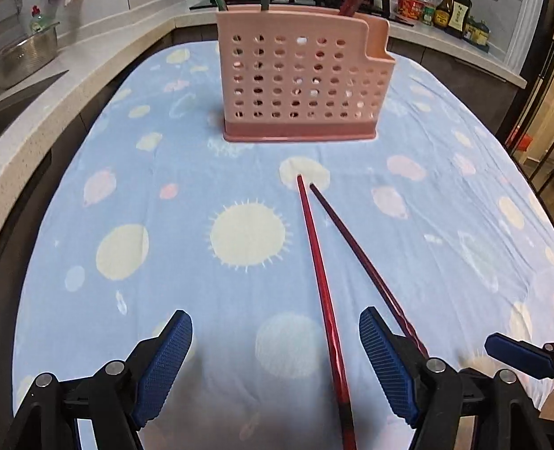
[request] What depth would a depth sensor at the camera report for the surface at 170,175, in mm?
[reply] About 256 mm
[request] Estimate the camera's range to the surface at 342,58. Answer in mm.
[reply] About 222 mm
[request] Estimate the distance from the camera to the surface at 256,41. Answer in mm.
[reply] About 203 mm
